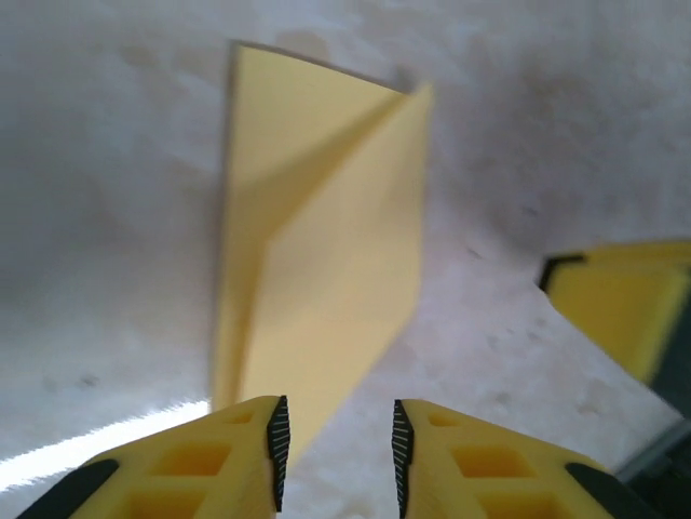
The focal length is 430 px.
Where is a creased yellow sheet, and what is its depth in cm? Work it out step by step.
Pixel: (322, 229)
Edge pixels: (307, 443), (335, 70)
Apparent span = sqrt((335 - 307)^2 + (443 - 70)^2) = 374 px
Real span: about 15.3 cm
Depth = focal length * real span / apparent span = 430 * 15.3 / 374 = 17.6 cm
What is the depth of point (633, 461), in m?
0.36
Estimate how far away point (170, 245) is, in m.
0.14
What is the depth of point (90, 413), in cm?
13.3
